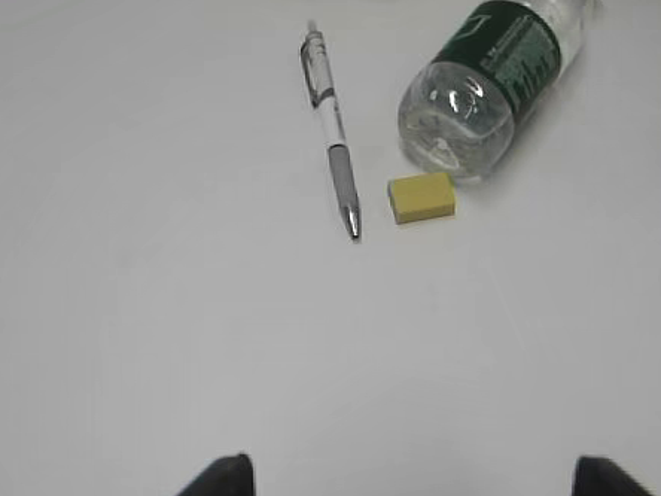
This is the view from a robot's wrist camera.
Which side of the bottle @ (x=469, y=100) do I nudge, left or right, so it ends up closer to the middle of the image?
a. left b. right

b

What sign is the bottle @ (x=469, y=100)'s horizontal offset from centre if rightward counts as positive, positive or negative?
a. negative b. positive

b

